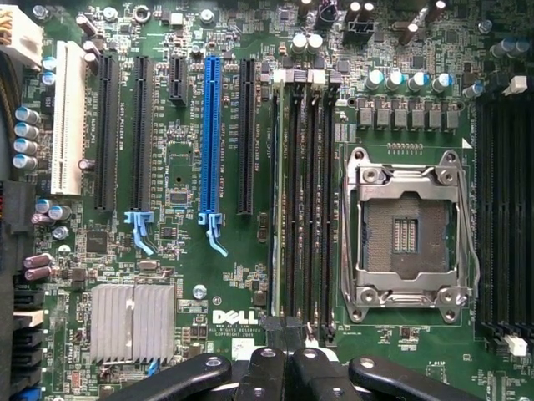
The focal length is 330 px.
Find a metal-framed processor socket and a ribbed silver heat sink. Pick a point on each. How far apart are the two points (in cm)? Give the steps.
Metal-framed processor socket: at (406, 234), depth: about 19.5 cm
Ribbed silver heat sink: at (132, 322), depth: about 18.5 cm
Difference across the image: about 16.7 cm
Depth difference = 19.5 - 18.5 = 1.0 cm
Distance = sqrt(difference across the image^2 + depth difference^2) = sqrt(16.7^2 + 1.0^2) = 16.7 cm
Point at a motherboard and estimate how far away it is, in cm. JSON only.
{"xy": [183, 276], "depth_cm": 19.4}
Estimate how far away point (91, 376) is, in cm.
19.1
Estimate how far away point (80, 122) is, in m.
0.192
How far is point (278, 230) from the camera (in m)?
0.187
